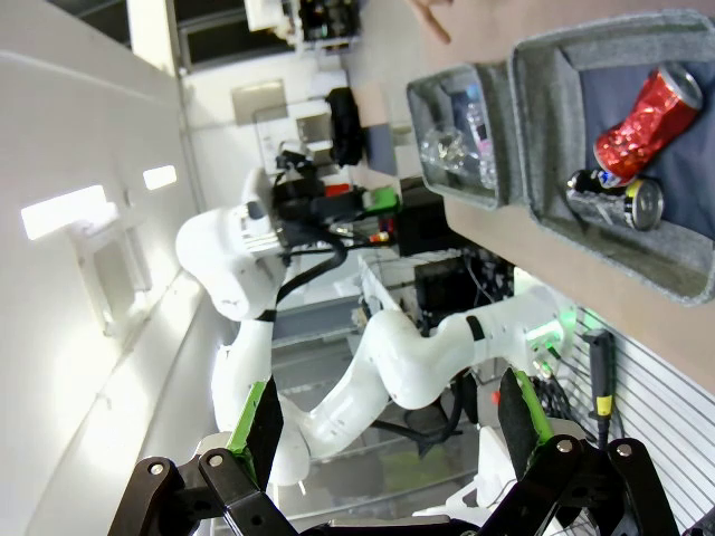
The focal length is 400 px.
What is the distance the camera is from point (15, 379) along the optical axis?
1.357m

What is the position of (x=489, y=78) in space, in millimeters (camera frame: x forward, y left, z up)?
(489, -180, 266)

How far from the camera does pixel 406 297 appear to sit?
3207 millimetres

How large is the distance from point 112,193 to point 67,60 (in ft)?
3.746

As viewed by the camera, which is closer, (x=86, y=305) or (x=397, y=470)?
(x=86, y=305)

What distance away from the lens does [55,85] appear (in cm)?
199.9

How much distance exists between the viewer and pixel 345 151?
7.082 feet

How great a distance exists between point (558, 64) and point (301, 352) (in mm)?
5040

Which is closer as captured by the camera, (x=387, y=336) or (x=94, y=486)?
(x=387, y=336)

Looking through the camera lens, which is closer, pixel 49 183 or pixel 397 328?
pixel 397 328

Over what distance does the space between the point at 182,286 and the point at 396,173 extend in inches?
120.37

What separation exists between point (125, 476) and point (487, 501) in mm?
2118

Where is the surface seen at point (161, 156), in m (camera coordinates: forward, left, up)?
(4.159, 2.193, 1.351)

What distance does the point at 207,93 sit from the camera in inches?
209.64

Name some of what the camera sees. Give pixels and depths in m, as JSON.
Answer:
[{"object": "red can", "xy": [648, 106], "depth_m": 0.259}]

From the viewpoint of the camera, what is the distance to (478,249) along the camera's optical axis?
8.959 feet

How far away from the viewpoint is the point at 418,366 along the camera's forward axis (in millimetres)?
718

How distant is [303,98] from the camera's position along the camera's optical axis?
5.472 m
